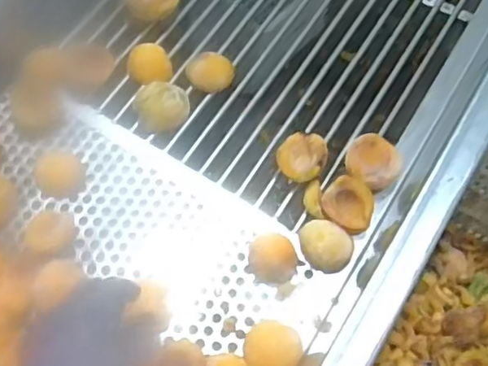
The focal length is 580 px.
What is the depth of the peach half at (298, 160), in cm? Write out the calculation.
Opposite edges: (275, 156), (328, 156)
Physical span ≈ 5.7 cm
Span in pixels = 328 - 275 = 53 px
Distance from the camera = focal length * physical span / span in pixels = 580 * 5.7 / 53 = 62.4 cm
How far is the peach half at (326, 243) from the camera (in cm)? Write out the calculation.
Opposite edges: (300, 246), (354, 246)
Physical span ≈ 5.5 cm
Span in pixels = 354 - 300 = 54 px
Distance from the camera = focal length * physical span / span in pixels = 580 * 5.5 / 54 = 59.1 cm
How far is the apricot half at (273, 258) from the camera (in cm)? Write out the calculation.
Opposite edges: (273, 232), (273, 284)
Physical span ≈ 5.2 cm
Span in pixels = 284 - 232 = 52 px
Distance from the camera = focal length * physical span / span in pixels = 580 * 5.2 / 52 = 58.0 cm
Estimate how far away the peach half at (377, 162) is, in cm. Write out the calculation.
Opposite edges: (351, 143), (397, 177)
Physical span ≈ 6.1 cm
Span in pixels = sqrt((397 - 351)^2 + (177 - 143)^2) = 57 px
Distance from the camera = focal length * physical span / span in pixels = 580 * 6.1 / 57 = 62.1 cm
